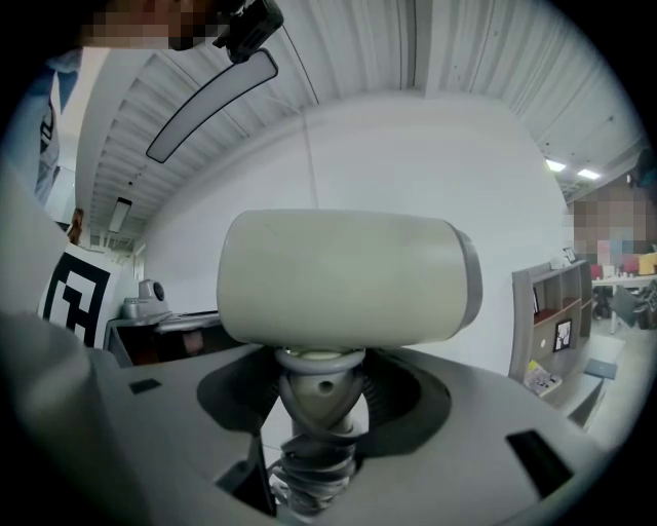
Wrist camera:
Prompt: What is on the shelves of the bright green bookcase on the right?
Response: The bookcase on the right is grey rather than bright green, and it holds a framed picture and a few other items.

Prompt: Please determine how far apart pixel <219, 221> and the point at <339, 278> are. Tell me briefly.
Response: About 1.418 meters apart.

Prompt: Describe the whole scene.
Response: A fisheye view shows a pale cylindrical part on a coiled mount close to the camera, inside a bright room with white walls and a ribbed ceiling. A black and white square marker is on the left, and a shelf unit and an office-like area are on the right. Parts of the image are pixelated.

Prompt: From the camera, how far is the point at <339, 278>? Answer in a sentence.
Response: The point at <339, 278> sits about 0.052 meters away.

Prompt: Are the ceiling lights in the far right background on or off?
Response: They are on.

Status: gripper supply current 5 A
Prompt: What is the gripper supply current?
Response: 5 A

